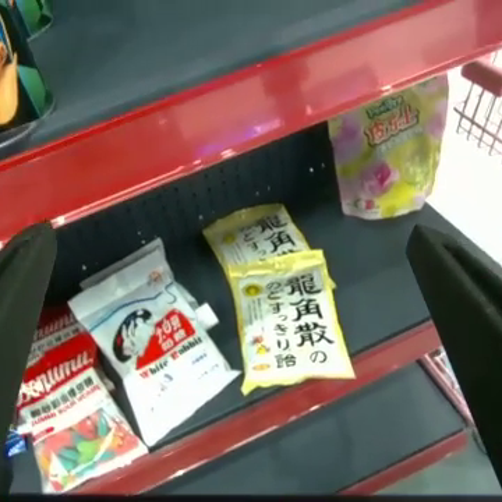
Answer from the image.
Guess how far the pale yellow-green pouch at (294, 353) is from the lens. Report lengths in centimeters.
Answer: 55.4 centimeters
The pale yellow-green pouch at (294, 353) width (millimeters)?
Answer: 122 millimeters
